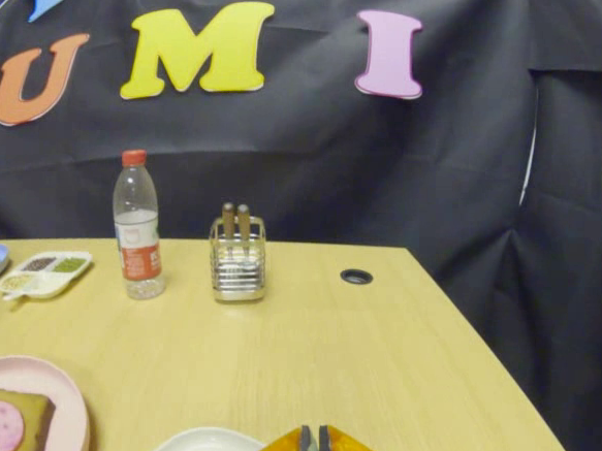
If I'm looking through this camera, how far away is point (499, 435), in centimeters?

21.8 cm.

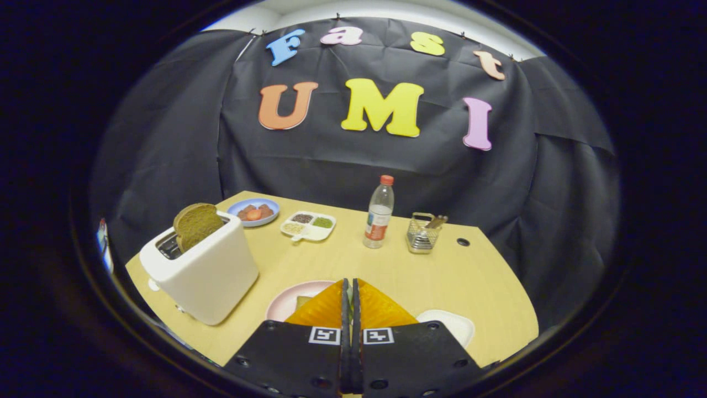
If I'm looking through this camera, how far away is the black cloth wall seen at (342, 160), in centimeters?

79.2 cm.

